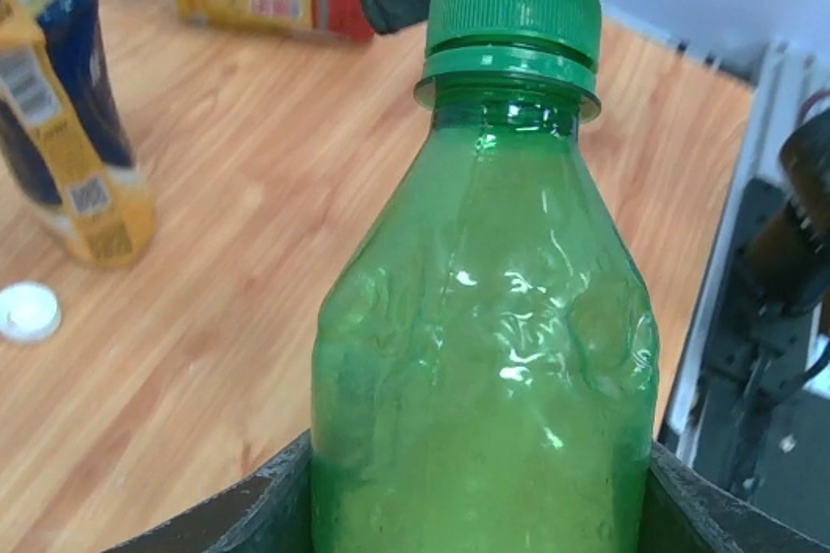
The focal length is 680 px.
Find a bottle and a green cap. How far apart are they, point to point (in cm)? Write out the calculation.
Bottle: pixel (486, 346), depth ~ 9.6 cm
Green cap: pixel (517, 25), depth ~ 10.0 cm
Difference in the image plane ~ 4.8 cm
Depth difference = 10.0 - 9.6 = 0.4 cm
Distance = sqrt(difference in the image plane**2 + depth difference**2) = sqrt(4.8**2 + 0.4**2) = 4.8 cm
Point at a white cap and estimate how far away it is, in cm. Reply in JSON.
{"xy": [24, 306], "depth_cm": 34.9}
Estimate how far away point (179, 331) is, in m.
0.374
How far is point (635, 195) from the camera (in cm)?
51.4
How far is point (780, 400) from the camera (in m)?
0.444
